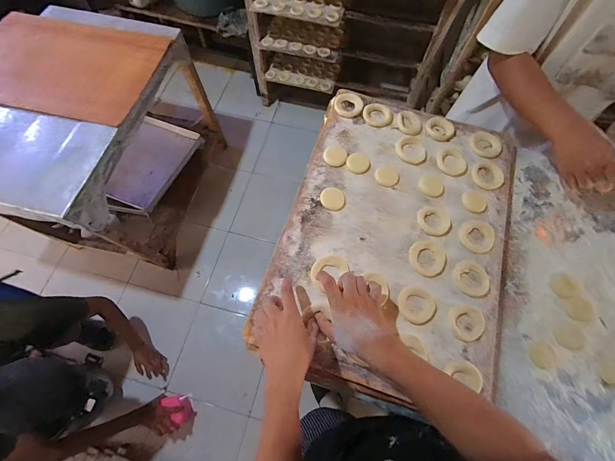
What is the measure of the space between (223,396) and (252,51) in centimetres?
183.0

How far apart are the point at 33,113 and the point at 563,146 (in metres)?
1.545

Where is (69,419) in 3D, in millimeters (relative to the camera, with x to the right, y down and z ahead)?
(-804, 640, 965)

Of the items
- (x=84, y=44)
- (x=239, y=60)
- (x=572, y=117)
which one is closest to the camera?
(x=572, y=117)

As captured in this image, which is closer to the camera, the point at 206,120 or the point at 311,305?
the point at 311,305

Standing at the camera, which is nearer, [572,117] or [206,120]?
[572,117]

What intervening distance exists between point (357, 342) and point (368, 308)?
0.059 meters

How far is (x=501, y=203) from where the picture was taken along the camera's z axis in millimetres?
602

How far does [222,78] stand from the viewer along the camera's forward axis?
6.663 ft

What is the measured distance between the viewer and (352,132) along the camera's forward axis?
66.3 centimetres

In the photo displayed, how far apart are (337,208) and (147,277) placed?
127.2cm

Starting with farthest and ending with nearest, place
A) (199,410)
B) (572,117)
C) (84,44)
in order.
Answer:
(199,410), (84,44), (572,117)

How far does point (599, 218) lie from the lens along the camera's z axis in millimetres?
628

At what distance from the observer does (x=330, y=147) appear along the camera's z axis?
0.640m

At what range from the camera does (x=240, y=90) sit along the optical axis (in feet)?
6.652

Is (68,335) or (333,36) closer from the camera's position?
(68,335)

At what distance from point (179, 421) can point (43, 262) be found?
1.209m

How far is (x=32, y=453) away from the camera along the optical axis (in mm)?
928

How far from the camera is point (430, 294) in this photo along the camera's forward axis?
1.718ft

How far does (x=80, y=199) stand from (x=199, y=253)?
29.79 inches

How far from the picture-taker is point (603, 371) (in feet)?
1.677

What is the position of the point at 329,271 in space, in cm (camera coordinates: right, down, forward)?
(4.2, 7.8, 53.8)

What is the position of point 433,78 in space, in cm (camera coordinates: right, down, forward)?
(71.2, -86.0, 160.8)
